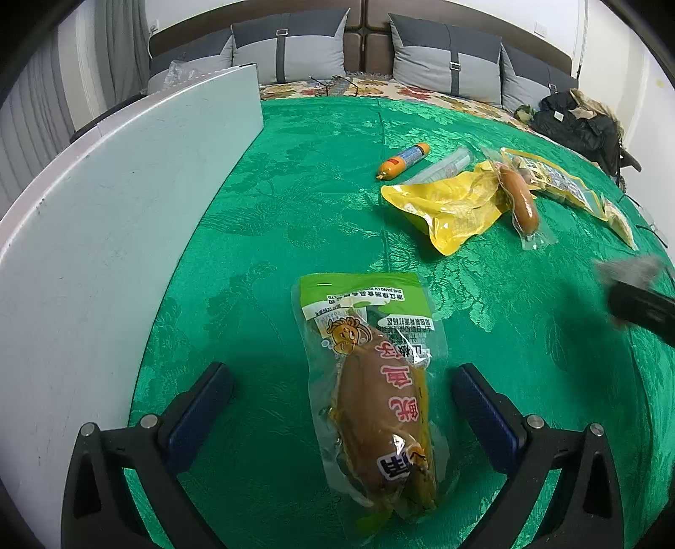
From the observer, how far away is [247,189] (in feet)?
0.65

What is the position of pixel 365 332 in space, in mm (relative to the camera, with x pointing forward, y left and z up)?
(103, -10, -17)

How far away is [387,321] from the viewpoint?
0.11 m

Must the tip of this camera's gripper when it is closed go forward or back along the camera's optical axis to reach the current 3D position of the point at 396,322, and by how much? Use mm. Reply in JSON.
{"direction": "back", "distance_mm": 20}

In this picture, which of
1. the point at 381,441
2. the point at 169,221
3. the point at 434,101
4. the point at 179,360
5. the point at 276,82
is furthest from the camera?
the point at 276,82

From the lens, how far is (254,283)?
141mm

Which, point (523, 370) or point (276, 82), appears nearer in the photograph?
point (523, 370)

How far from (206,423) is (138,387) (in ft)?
0.20

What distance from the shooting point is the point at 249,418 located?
0.321 feet

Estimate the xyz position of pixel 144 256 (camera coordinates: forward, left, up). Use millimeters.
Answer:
(112, 108, 18)

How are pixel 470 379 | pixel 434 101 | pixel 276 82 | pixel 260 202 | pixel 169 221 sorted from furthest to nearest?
pixel 276 82
pixel 434 101
pixel 260 202
pixel 169 221
pixel 470 379

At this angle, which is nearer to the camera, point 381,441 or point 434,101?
point 381,441

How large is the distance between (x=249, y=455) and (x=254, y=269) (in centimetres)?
10.1

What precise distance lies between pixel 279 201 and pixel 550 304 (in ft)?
0.68

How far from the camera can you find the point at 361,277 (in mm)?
127

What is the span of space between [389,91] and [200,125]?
915 millimetres

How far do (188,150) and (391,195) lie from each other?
0.474ft

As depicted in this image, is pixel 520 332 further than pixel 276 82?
No

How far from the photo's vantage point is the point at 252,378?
109 mm

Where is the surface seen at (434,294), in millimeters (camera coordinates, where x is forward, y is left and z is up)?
(137, -52, -2)

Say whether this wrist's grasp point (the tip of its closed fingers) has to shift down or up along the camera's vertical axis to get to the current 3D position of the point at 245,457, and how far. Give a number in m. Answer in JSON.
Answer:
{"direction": "down", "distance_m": 0.036}

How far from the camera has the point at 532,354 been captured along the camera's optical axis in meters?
0.11

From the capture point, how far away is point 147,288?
0.384ft

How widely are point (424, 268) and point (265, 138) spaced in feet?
0.83

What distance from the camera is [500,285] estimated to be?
141mm

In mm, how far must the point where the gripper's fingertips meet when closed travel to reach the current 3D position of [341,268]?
49

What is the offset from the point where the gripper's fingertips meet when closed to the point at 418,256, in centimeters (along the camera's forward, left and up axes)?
(2.3, -4.7, 5.5)
